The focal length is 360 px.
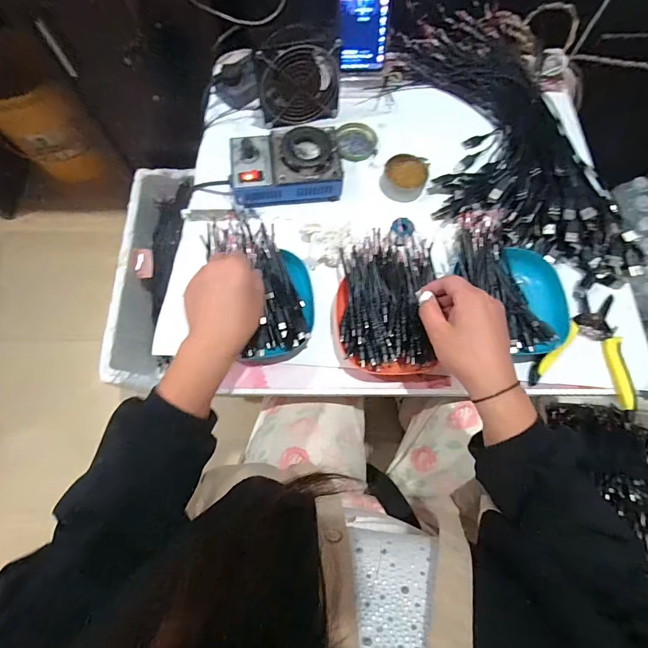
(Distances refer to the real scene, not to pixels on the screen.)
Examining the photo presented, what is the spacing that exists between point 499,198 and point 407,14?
1.151 ft

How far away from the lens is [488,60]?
0.582 metres

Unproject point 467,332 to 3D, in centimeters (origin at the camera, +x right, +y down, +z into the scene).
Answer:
(13.0, 0.8, 32.7)

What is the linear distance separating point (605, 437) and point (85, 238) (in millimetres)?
1382

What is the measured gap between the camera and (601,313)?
468 millimetres

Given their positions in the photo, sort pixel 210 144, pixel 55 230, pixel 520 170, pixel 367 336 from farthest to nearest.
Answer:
pixel 55 230
pixel 210 144
pixel 520 170
pixel 367 336

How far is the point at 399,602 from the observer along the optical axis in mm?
229

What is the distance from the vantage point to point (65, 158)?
1035 millimetres

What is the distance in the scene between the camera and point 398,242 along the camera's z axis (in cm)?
45.7

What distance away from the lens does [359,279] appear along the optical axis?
1.446 feet

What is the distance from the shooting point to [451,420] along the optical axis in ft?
1.530

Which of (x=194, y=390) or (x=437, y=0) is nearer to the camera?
(x=194, y=390)

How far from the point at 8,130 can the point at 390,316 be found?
114.5cm

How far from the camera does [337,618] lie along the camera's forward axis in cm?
21.3

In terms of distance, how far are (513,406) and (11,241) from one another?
1.373m

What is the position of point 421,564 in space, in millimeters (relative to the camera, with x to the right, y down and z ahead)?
(69, 171, 257)

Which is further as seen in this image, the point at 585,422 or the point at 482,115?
the point at 585,422

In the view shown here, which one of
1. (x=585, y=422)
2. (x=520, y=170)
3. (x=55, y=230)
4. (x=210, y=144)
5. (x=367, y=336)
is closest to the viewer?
(x=367, y=336)

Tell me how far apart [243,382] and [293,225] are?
0.742 feet

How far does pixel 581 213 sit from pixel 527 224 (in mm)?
63

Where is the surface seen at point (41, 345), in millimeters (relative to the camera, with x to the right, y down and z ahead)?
(-803, 61, 1029)

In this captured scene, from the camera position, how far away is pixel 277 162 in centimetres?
48.8

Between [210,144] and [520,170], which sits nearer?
[520,170]
